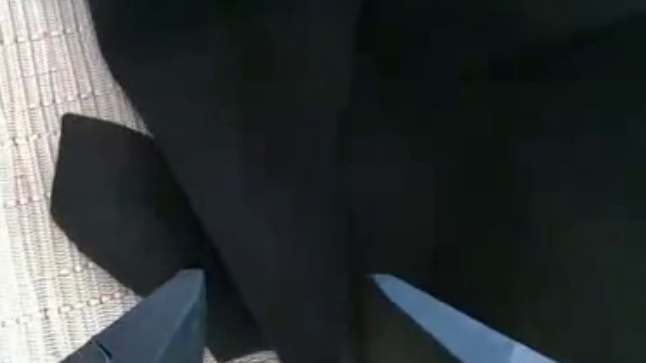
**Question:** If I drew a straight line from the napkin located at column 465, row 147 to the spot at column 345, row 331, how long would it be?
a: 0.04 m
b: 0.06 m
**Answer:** b

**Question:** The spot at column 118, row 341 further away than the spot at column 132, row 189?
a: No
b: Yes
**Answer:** a

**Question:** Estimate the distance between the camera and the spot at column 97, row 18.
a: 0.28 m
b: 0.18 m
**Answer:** b

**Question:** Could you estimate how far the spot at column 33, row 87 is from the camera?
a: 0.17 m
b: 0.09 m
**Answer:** a

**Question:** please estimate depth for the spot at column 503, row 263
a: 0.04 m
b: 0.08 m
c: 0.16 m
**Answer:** c

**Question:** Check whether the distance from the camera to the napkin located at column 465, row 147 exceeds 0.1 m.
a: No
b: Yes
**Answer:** b

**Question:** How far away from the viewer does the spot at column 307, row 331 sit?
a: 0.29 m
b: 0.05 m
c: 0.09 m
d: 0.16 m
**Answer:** d

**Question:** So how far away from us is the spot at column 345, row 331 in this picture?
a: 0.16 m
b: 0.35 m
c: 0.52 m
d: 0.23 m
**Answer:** a

